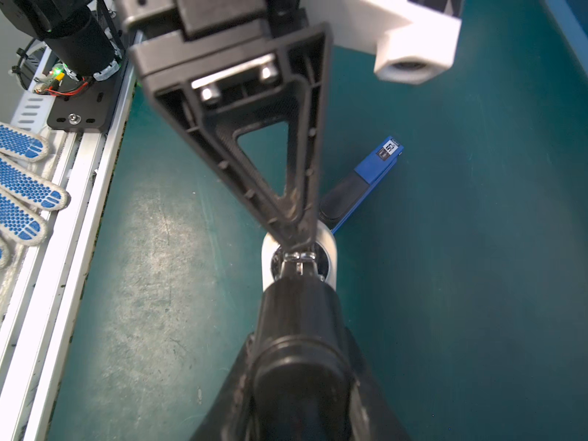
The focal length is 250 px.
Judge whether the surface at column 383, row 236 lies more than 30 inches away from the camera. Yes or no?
No.
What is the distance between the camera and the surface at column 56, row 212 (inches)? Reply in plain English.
The depth of the surface at column 56, row 212 is 10.9 inches.
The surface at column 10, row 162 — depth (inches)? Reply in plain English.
The surface at column 10, row 162 is at a depth of 10.9 inches.
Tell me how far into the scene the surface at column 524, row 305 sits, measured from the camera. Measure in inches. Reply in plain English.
The surface at column 524, row 305 lies at roughly 11.1 inches from the camera.
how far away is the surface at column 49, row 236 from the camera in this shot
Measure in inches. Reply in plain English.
From where the picture was taken, the surface at column 49, row 236 is about 10.6 inches away.
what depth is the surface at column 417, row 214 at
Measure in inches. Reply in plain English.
The camera sees the surface at column 417, row 214 at a depth of 12.0 inches.
